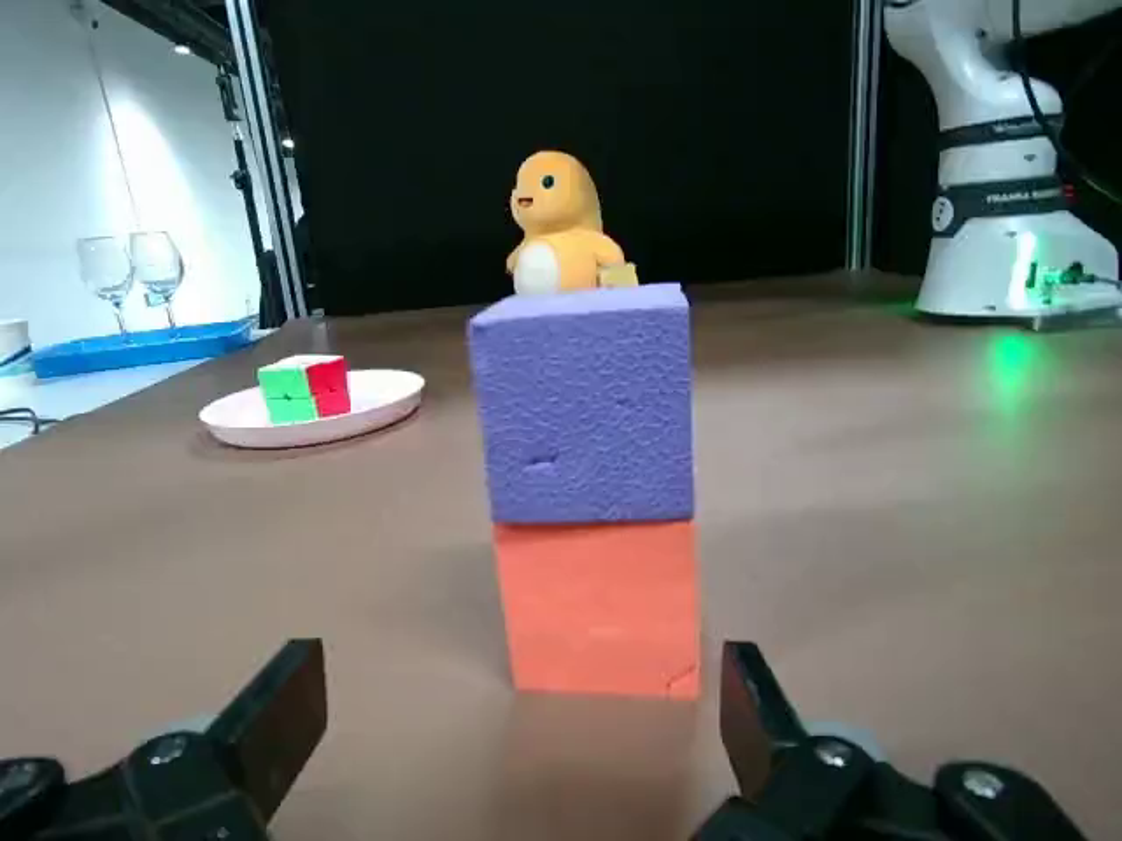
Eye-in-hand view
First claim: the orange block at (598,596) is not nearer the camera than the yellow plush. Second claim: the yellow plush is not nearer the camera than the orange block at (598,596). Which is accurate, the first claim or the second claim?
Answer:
The second claim.
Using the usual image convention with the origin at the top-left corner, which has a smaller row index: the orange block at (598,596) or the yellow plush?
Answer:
The yellow plush.
